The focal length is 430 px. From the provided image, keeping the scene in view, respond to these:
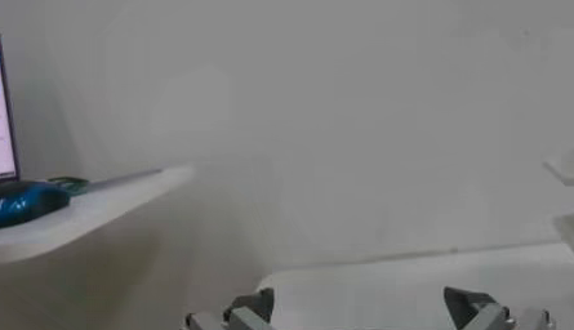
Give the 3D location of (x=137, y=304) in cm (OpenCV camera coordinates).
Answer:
(-28.5, 27.0, 83.4)

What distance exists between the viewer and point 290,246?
735 millimetres

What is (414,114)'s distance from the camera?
2.126 ft

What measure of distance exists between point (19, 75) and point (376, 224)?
0.675 m

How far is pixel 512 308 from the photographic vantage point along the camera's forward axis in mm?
465

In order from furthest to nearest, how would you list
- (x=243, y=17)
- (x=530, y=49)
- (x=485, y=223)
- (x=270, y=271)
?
(x=270, y=271)
(x=243, y=17)
(x=485, y=223)
(x=530, y=49)

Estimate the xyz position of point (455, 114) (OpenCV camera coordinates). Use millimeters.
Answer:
(260, -79, 632)

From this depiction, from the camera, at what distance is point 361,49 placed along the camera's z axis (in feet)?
2.145

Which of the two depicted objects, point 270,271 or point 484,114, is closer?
point 484,114

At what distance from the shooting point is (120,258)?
0.825 m

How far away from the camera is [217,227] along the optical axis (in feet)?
2.507

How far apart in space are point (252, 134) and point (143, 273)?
1.133 feet

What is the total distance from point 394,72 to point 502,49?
161mm

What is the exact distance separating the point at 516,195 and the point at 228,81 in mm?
495

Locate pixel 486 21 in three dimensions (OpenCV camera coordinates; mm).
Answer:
(291, -210, 601)

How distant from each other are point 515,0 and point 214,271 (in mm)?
657

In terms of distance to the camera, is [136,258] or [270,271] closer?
[270,271]

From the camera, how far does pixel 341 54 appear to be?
0.663 metres

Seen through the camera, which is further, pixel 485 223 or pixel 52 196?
pixel 485 223

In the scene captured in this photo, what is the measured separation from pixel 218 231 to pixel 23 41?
46.6cm

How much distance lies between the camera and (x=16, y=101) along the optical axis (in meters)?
0.825

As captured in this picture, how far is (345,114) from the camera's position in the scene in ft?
2.217

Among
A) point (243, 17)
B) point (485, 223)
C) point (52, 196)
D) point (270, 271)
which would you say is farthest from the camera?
point (270, 271)
